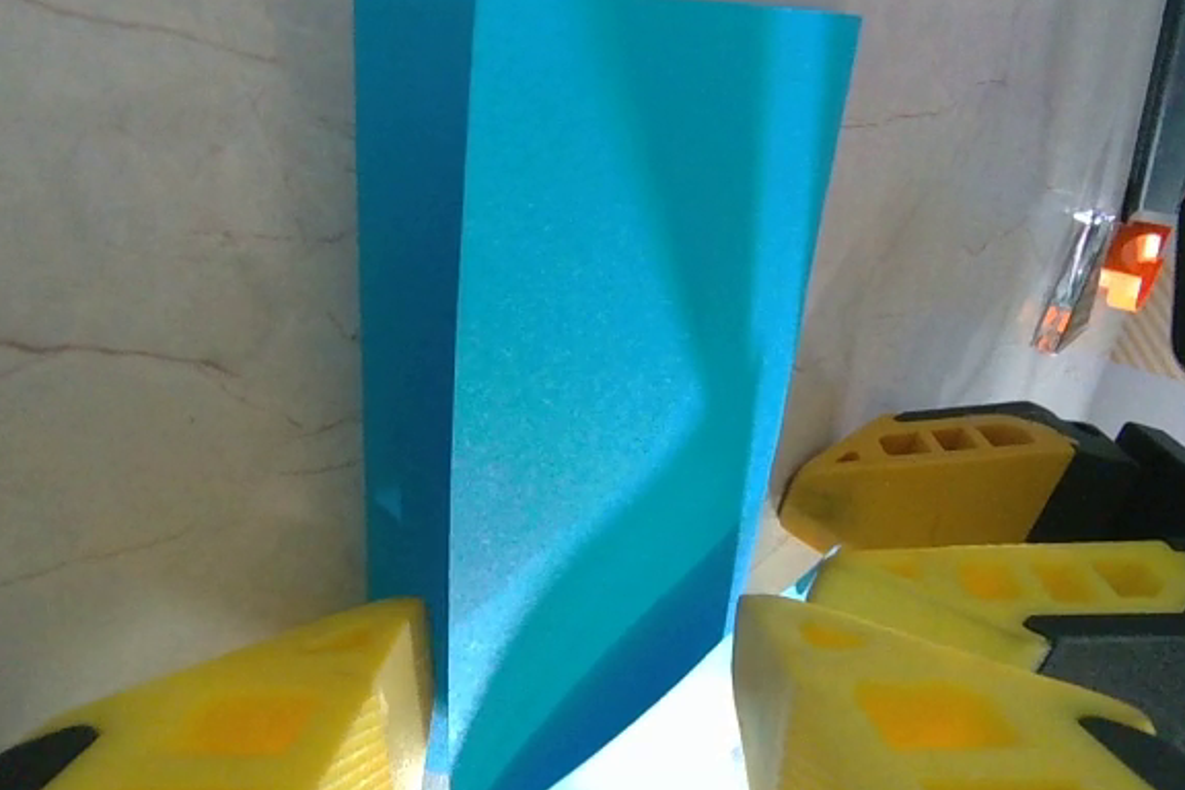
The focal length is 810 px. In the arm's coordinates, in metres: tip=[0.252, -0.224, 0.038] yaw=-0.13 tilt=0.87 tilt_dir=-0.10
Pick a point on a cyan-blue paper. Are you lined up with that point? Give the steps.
Cyan-blue paper: pixel (593, 167)
Where the gripper would land, going straight down: (526, 604)
Gap right in the image ≈ 0.009 m
Gap up in the image ≈ 0.053 m
Image right, in the arm's axes = (cos(yaw), sin(yaw)) = (cos(-0.13), sin(-0.13)) = (0.992, -0.130)
Image up, in the arm's axes = (-sin(yaw), cos(yaw)) = (0.130, 0.992)
Move = gap right × image right + gap up × image up = 0.009 × (0.992, -0.130) + 0.053 × (0.130, 0.992) = (0.016, 0.051) m
Target = tip + move = (0.252, -0.224) + (0.016, 0.051) = (0.268, -0.173) m
Distance to move = √(0.016² + 0.051²) = 0.053 m
Lined up (within 0.02 m)? 0.053 ≥ 0.02, so no
